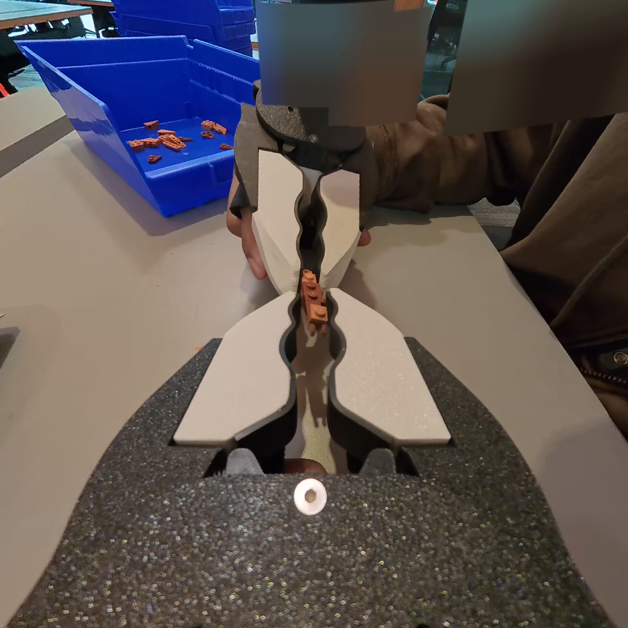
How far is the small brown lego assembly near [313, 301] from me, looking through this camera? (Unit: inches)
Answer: 5.2
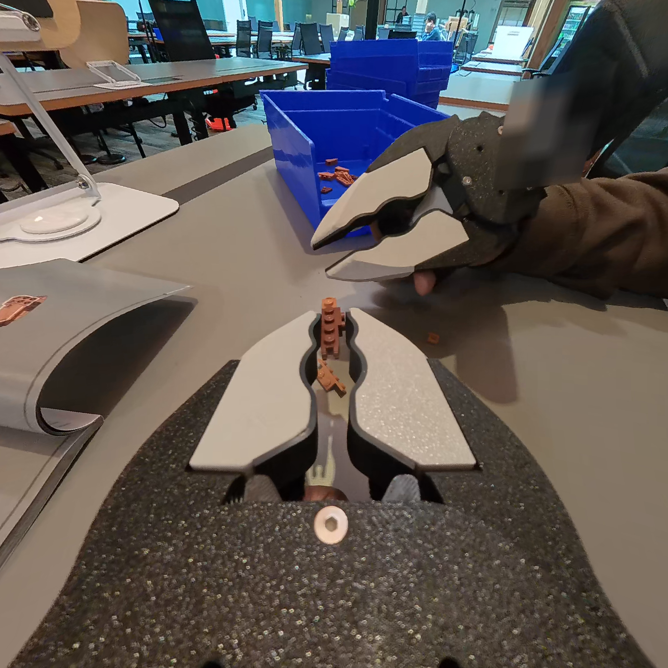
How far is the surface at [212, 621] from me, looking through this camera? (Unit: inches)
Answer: 1.6
